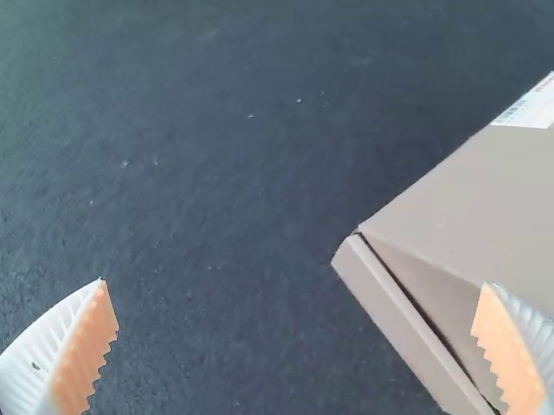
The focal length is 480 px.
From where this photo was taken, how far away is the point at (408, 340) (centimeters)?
The point at (408, 340) appears at a camera distance of 22.8 cm.
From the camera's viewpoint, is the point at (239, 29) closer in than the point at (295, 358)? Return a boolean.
false
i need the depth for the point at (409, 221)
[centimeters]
The camera depth at the point at (409, 221) is 20.4 cm.
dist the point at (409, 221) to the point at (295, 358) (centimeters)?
The real-world distance between the point at (409, 221) and the point at (295, 358) is approximately 12.9 cm.
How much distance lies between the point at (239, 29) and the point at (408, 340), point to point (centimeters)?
From the point at (239, 29) to the point at (408, 340) it is 26.0 cm.
